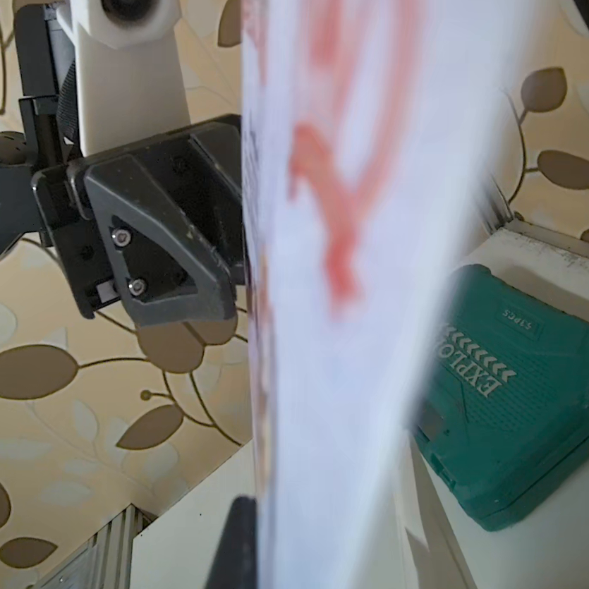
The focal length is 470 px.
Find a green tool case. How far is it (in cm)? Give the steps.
Location: (541, 382)
Edge pixels: (468, 513), (564, 313)
Size in pixels = sqrt((564 - 468)**2 + (513 - 313)**2) = 222 px
Real size ~ 19.6 cm
Depth = focal length * real size / size in pixels = 470 * 19.6 / 222 = 41.5 cm
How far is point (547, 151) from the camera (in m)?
0.549
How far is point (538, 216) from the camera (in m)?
0.645
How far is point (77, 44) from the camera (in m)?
0.182
